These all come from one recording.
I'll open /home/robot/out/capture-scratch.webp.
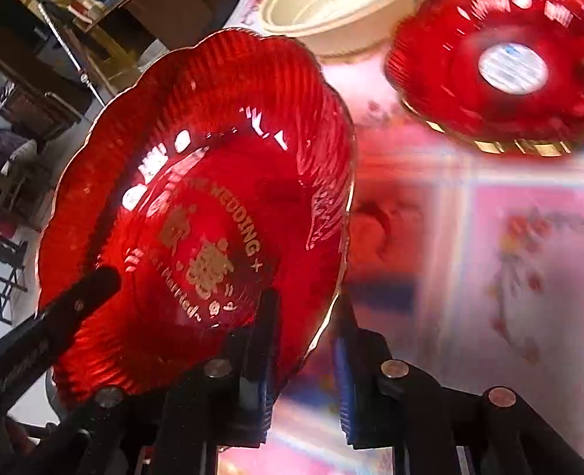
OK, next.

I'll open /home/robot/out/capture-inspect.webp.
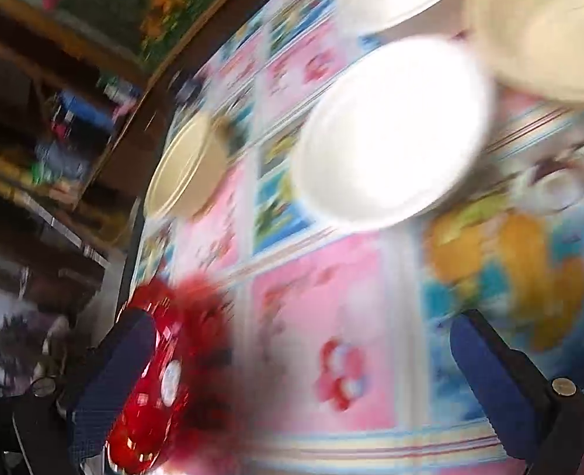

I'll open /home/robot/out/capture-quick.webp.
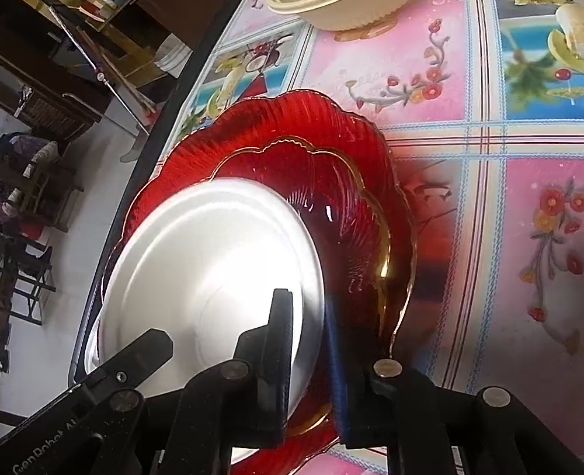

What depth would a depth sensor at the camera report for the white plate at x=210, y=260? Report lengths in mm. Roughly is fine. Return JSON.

{"answer_mm": 183}

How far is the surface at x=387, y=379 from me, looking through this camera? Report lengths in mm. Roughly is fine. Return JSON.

{"answer_mm": 76}

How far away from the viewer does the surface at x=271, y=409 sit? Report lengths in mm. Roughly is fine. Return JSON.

{"answer_mm": 73}

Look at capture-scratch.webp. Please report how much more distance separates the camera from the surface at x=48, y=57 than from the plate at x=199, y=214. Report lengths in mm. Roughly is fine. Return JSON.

{"answer_mm": 2656}

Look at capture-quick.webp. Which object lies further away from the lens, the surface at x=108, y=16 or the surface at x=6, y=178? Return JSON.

{"answer": "surface at x=6, y=178"}

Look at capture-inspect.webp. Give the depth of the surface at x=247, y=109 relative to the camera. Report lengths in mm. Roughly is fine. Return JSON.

{"answer_mm": 444}

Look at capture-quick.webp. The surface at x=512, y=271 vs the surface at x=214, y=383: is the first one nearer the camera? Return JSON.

{"answer": false}

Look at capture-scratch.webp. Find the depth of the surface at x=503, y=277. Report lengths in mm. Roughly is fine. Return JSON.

{"answer_mm": 142}

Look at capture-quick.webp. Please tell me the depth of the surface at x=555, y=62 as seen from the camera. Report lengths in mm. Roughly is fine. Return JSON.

{"answer_mm": 138}

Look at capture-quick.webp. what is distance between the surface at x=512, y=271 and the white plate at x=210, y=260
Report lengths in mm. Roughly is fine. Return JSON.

{"answer_mm": 144}

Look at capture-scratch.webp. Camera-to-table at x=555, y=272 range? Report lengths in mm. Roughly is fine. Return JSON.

{"answer_mm": 129}

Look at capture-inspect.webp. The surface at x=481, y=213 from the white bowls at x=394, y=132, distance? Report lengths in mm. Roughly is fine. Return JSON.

{"answer_mm": 98}

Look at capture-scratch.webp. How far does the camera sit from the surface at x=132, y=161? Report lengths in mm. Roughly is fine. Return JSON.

{"answer_mm": 205}

